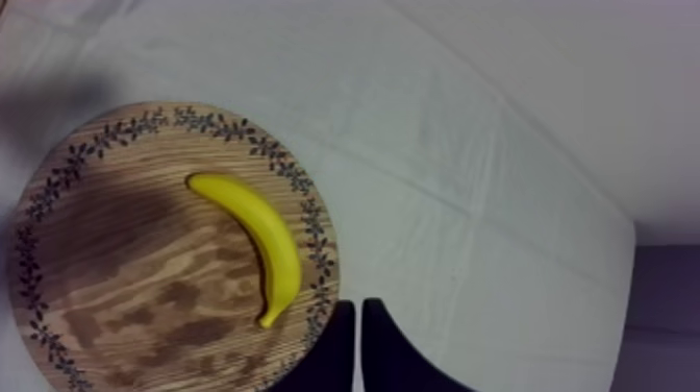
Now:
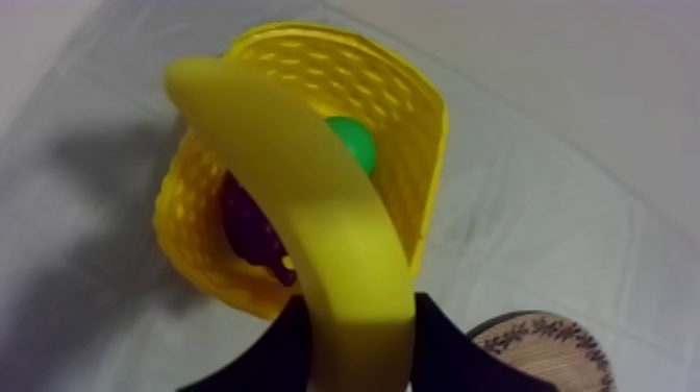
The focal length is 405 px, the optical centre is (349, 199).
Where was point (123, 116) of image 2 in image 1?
out of view
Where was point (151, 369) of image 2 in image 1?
out of view
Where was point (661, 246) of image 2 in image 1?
[399, 84]
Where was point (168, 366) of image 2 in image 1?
out of view
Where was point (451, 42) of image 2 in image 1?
out of view
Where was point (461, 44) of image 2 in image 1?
out of view
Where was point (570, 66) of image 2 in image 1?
out of view
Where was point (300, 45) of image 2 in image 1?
out of view
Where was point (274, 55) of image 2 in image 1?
out of view
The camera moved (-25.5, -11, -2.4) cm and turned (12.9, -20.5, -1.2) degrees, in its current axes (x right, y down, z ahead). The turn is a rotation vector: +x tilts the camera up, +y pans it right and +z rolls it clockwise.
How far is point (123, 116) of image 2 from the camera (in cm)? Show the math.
In image 1: out of view, so can't triangulate
Estimated depth ≈ 38.9 cm
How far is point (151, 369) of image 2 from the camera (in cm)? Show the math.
In image 1: out of view, so can't triangulate
Estimated depth ≈ 32.8 cm
